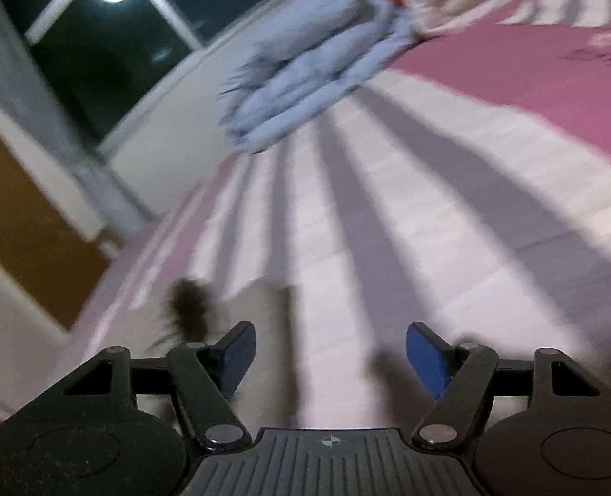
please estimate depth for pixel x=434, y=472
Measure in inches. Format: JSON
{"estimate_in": 1.8}
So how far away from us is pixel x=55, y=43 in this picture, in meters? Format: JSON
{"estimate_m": 1.434}
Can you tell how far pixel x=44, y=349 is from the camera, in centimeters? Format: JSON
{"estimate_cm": 202.0}
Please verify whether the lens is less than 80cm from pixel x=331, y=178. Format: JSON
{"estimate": true}
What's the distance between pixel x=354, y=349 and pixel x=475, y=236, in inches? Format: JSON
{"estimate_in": 4.3}
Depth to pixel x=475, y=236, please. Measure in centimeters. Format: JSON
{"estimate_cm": 22.3}
